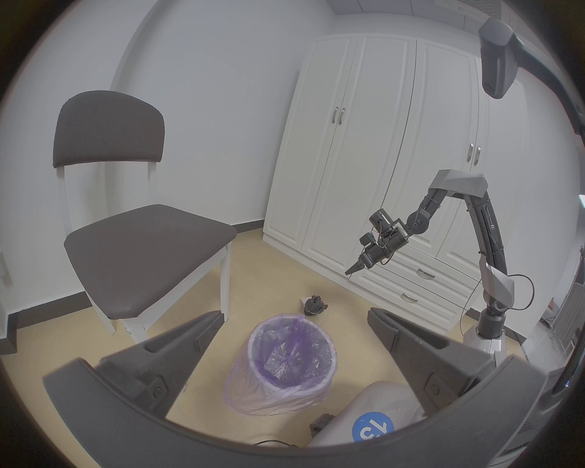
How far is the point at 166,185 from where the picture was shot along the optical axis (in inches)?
29.09

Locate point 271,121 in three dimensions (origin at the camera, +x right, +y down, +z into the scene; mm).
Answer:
(-173, -954, 1134)

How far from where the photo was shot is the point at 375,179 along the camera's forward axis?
0.791 m

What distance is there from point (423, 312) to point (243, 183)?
157.3 cm

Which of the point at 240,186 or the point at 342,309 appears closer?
the point at 342,309

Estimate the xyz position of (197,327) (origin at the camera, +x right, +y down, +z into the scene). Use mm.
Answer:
(-49, 47, 66)

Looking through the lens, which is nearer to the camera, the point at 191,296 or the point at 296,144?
the point at 191,296

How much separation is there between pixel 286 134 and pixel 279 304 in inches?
44.25

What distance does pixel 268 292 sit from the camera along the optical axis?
840 millimetres

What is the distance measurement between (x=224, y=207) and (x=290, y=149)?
26.01 inches

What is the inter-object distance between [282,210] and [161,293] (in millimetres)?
1041

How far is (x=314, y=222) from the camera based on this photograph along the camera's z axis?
105.8 centimetres

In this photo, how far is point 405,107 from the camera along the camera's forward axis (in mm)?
586

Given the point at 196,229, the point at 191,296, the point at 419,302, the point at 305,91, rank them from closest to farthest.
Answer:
the point at 196,229 → the point at 191,296 → the point at 419,302 → the point at 305,91

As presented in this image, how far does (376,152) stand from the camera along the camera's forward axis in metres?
0.750

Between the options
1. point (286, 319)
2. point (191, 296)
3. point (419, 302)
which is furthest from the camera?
point (419, 302)

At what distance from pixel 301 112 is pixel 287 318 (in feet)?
3.993

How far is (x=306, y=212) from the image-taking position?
1.081 m

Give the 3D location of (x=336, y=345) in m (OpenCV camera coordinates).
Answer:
(0.200, 0.501, 0.612)

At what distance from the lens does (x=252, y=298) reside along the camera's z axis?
0.769 m

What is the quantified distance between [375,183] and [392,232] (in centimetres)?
52.9

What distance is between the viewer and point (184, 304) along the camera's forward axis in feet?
1.977

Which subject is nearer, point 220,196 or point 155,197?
point 155,197
